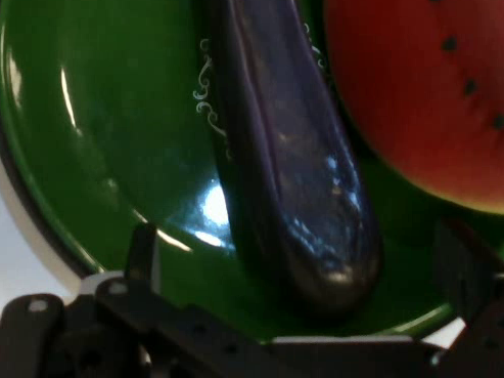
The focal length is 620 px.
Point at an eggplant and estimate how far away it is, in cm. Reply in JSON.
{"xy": [314, 226], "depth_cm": 21.4}
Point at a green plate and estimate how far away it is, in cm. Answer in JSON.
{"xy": [111, 144], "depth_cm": 24.7}
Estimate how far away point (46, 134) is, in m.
0.232
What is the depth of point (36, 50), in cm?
24.0
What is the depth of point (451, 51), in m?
0.207
